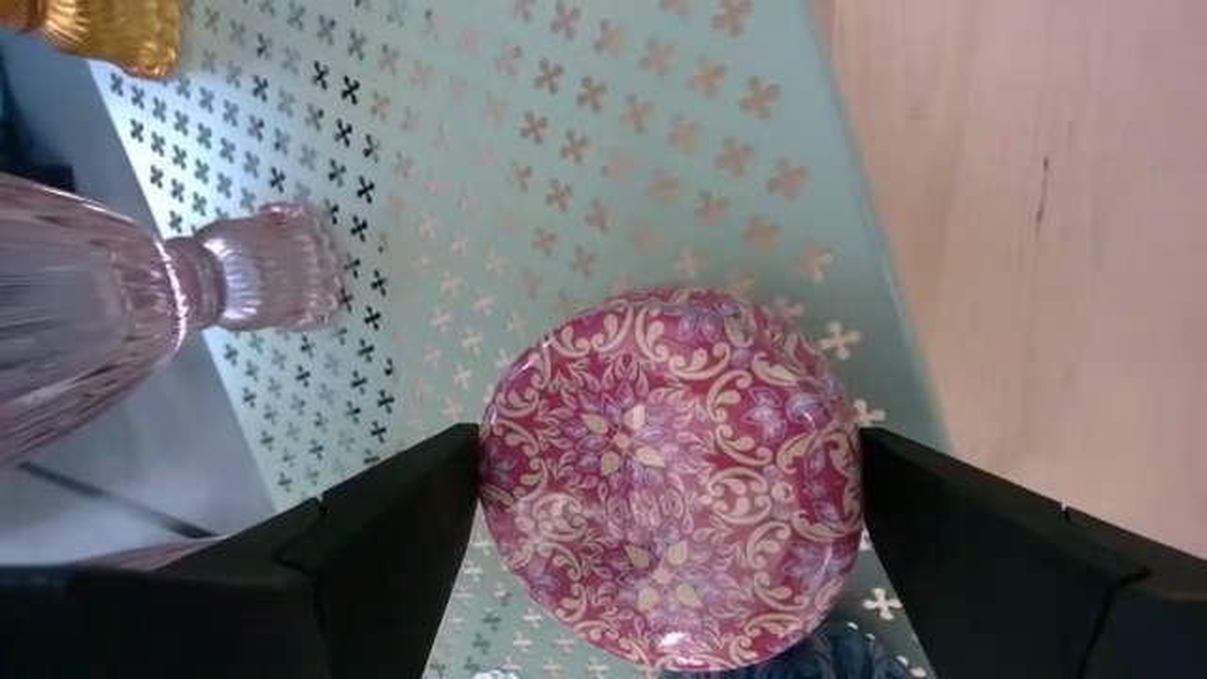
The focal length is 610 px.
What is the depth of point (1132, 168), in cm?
20.0
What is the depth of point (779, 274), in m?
0.130
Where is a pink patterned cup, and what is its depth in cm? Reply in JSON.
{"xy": [672, 470], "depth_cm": 9.8}
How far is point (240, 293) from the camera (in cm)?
16.2
